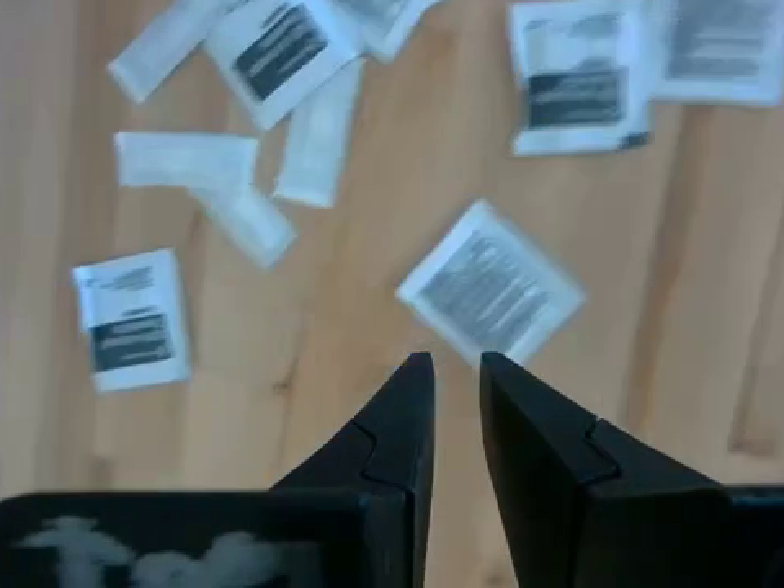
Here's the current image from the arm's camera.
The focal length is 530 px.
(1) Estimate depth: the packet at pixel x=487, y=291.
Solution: around 21.1 centimeters
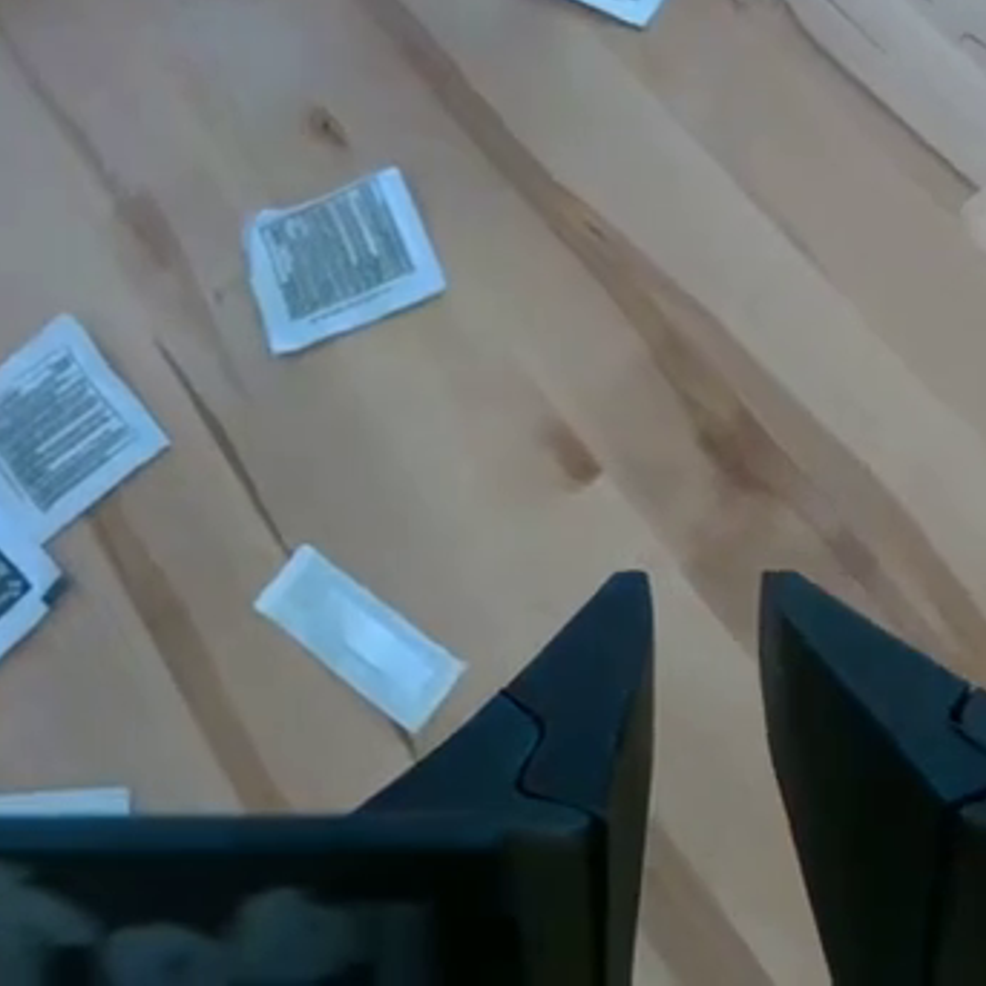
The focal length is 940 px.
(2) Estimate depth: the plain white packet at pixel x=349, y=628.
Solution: around 25.9 centimeters
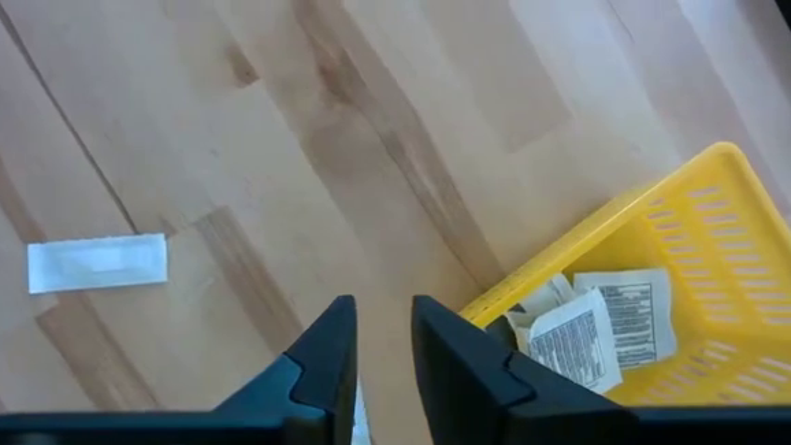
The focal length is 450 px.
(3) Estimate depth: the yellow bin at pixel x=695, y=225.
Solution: around 20.8 centimeters
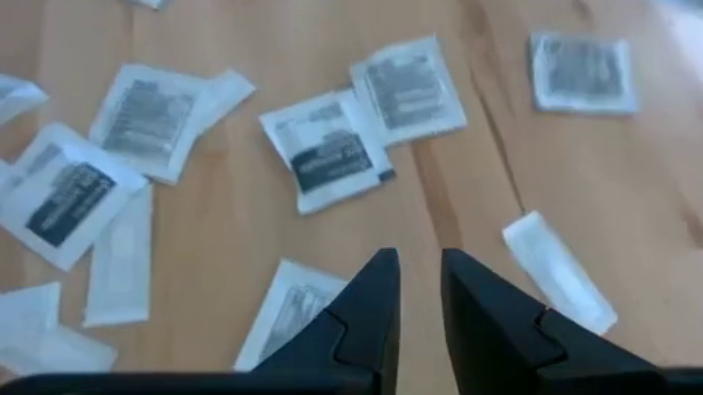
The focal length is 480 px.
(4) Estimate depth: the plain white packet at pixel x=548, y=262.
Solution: around 21.8 centimeters
